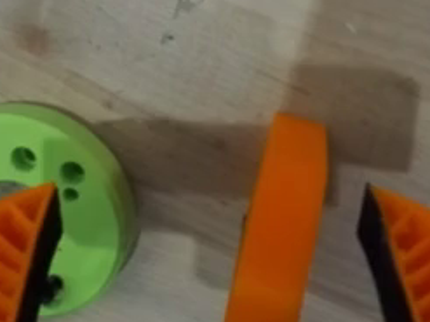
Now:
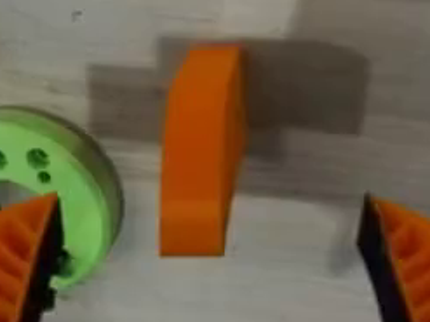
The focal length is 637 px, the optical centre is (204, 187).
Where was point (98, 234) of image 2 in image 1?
[105, 272]
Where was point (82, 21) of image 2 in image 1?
[170, 47]
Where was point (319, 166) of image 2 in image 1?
[355, 269]
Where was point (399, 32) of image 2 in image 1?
out of view
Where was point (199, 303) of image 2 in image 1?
out of view
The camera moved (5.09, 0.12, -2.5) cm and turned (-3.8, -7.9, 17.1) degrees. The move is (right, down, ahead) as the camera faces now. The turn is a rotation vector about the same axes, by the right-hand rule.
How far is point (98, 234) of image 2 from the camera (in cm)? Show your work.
Match in image 1: (105, 272)
Lens distortion: small
Corrected for the turn = (105, 272) rotated by (3.8, 7.9, -17.1) degrees = (215, 241)
Shift in x = 215 - 98 = 117 px
Pixels from centre = 215 - 204 = 11 px
Depth = (focal length * move right - pixels from centre * move ahead) / shift = (637 * 5.09 - 11 * (-2.5)) / 117 = (3242.33 - (-27.5)) / 117 = 3269.83 / 117 = 27.9 cm
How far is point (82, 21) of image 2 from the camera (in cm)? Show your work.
Match in image 1: (170, 47)
Lens distortion: small
Corrected for the turn = (170, 47) rotated by (3.8, 7.9, -17.1) degrees = (210, 6)
Shift in x = 210 - 82 = 128 px
Pixels from centre = 210 - 204 = 6 px
Depth = (focal length * move right - pixels from centre * move ahead) / shift = (637 * 5.09 - 6 * (-2.5)) / 128 = (3242.33 - (-15)) / 128 = 3257.33 / 128 = 25.4 cm
